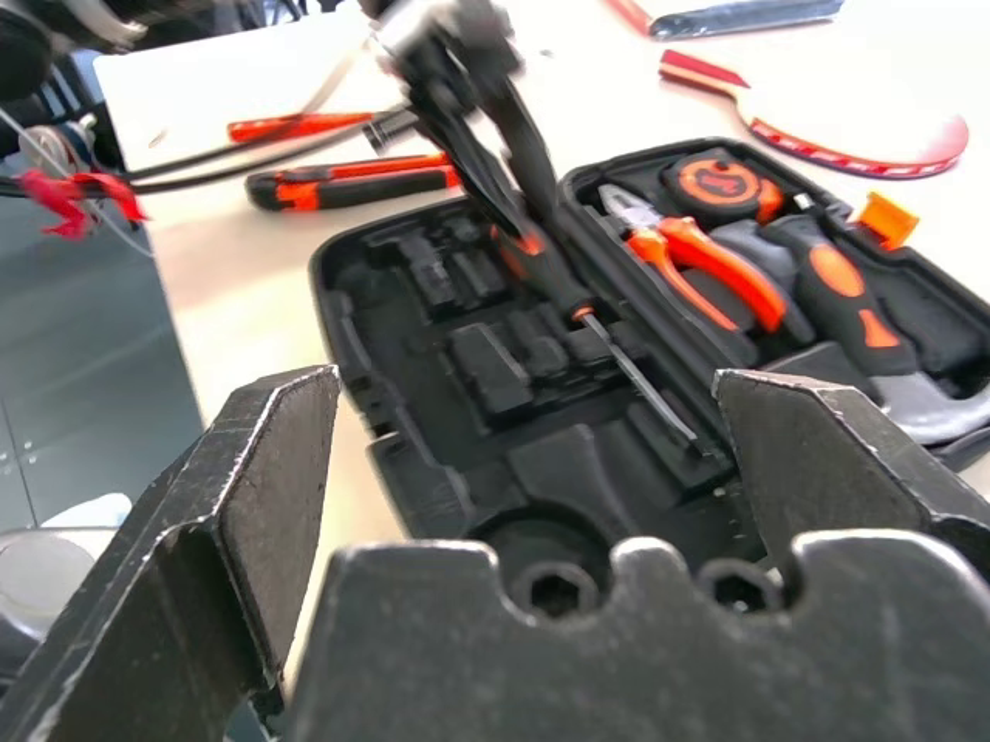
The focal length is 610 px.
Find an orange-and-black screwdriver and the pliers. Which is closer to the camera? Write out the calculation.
Orange-and-black screwdriver: pixel (534, 258), depth ~ 30.1 cm
Pliers: pixel (348, 184), depth ~ 35.8 cm
Comparison: 30.1 < 35.8
Answer: orange-and-black screwdriver
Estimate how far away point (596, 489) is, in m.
0.227
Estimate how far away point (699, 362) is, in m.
0.254
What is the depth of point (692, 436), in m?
0.242
